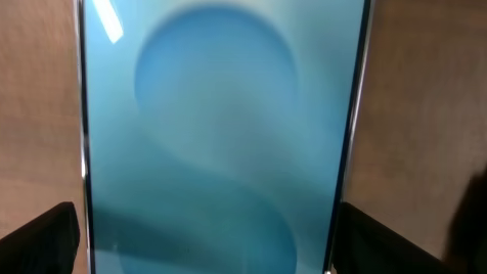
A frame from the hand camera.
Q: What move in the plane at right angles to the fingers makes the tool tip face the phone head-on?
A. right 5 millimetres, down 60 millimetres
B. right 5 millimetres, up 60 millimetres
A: B
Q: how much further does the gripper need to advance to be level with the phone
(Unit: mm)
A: 7 millimetres.
